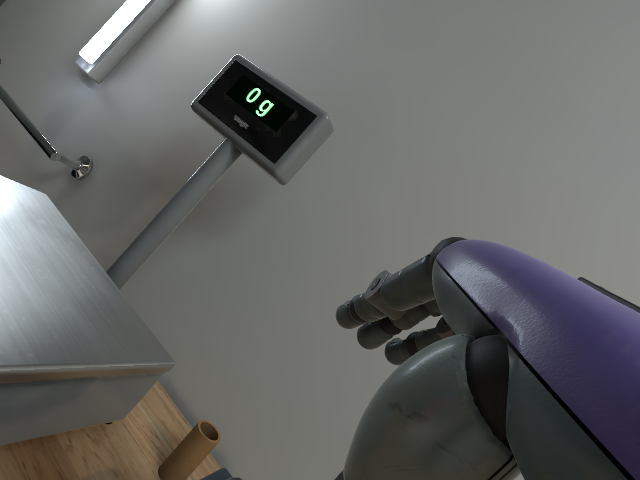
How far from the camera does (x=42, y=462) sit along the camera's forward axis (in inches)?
12.89

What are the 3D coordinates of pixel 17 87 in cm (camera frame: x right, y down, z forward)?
(-66.9, -33.7, 85.2)

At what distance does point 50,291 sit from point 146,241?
0.143 metres

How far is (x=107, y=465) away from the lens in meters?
0.372

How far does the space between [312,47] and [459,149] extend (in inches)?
12.34

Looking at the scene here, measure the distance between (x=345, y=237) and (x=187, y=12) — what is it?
0.584m

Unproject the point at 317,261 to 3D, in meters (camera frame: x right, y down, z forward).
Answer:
(-0.004, 0.031, 0.549)

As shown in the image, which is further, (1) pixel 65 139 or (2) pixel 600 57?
(1) pixel 65 139

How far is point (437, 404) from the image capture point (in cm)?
7.5

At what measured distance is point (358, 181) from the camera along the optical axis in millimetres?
566

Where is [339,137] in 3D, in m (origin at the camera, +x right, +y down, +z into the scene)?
(0.030, -0.158, 0.595)

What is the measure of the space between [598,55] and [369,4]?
35.2cm

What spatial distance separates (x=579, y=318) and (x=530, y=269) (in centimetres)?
2.2

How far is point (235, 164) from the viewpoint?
63.4 cm

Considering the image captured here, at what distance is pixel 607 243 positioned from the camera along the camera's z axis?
1.496 feet

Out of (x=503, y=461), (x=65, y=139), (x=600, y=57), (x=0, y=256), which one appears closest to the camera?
(x=503, y=461)

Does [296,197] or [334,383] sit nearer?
[334,383]

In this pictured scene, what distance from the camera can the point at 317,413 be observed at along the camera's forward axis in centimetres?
49.3

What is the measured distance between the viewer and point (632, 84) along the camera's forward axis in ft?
1.633

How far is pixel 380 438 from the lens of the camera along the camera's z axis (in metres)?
0.081

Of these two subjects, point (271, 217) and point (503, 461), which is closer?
point (503, 461)

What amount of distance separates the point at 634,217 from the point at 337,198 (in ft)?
1.198

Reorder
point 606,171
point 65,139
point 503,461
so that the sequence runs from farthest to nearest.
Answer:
point 65,139 > point 606,171 > point 503,461
